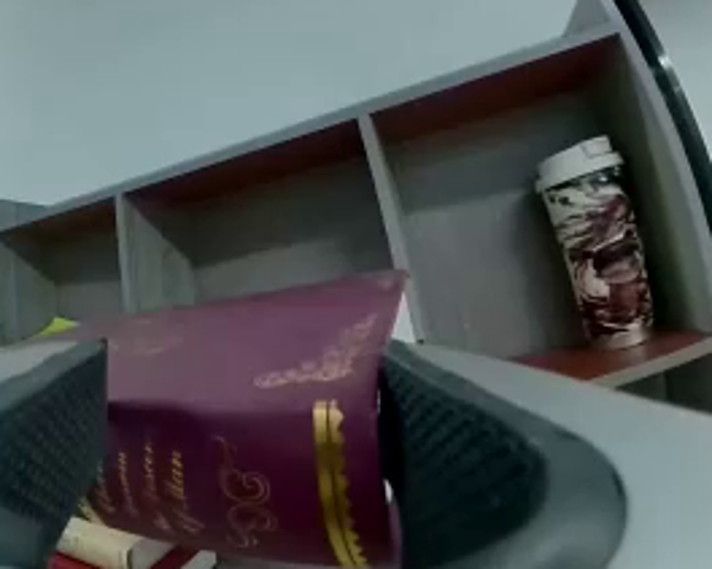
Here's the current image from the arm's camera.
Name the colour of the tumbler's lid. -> The tumbler's lid is white.
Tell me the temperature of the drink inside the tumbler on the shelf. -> I can't tell the temperature of anything inside the tumbler from a photo.
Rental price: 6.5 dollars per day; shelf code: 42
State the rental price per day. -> 6.5 dollars per day
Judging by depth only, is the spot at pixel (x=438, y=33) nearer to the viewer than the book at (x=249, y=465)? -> no
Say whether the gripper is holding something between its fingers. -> Yes, the gripper has something between its fingers.
